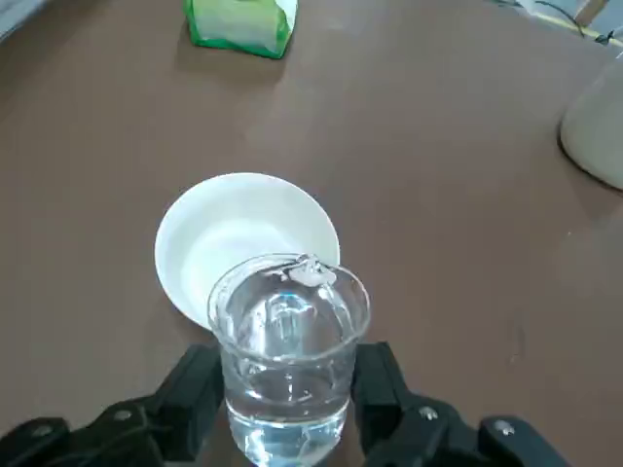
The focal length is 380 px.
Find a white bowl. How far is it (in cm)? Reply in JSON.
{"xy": [235, 218], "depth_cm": 29.1}
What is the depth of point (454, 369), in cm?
28.3
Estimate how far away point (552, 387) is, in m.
0.293
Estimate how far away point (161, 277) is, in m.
0.227
